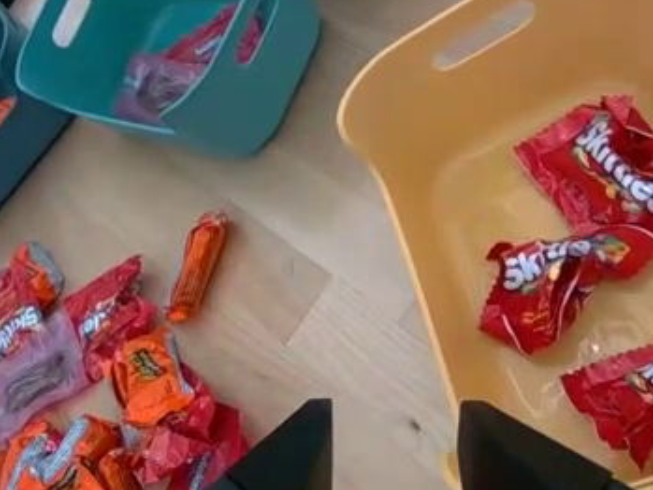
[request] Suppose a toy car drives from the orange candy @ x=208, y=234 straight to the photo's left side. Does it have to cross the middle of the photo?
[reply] no
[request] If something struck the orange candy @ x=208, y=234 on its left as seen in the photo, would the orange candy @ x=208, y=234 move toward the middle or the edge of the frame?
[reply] the middle
